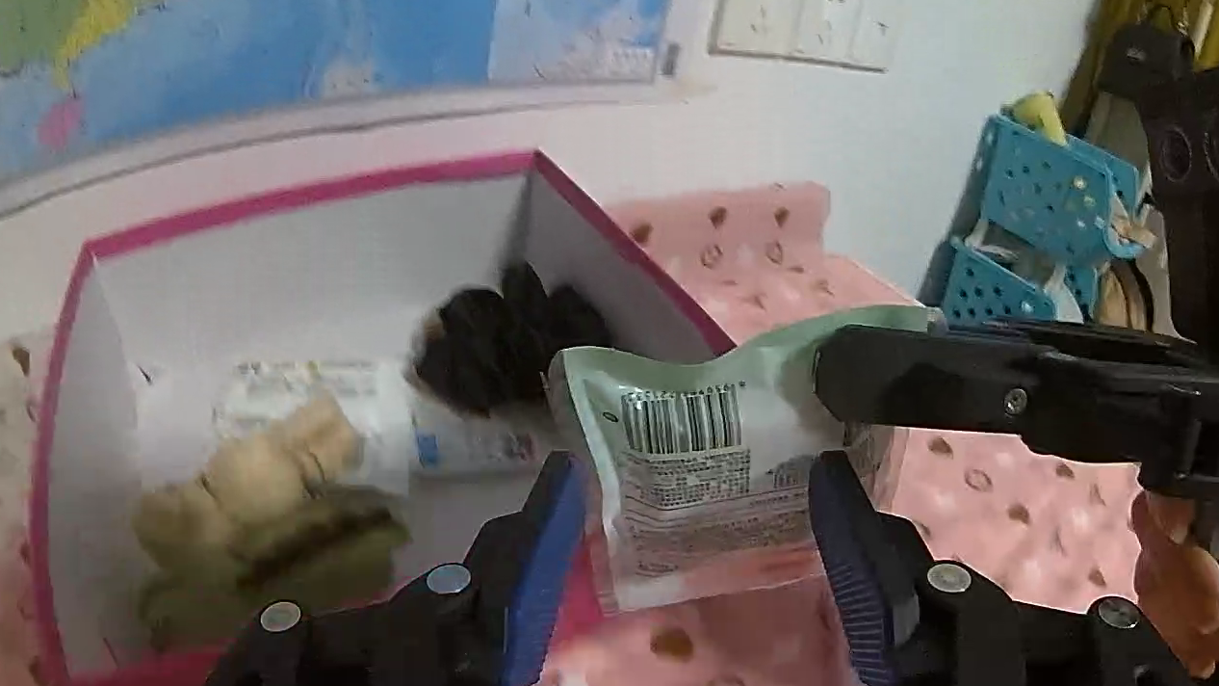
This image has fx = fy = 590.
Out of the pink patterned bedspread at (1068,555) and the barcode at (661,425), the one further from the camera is the pink patterned bedspread.
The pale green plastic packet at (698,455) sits 11.9 centimetres from the camera.
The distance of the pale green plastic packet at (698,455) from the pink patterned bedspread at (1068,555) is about 34.0 centimetres.
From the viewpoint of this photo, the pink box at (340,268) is 30.7 centimetres away.
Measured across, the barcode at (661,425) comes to 1.3 centimetres.
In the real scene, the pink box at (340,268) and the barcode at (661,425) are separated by 28.4 centimetres, point to point.
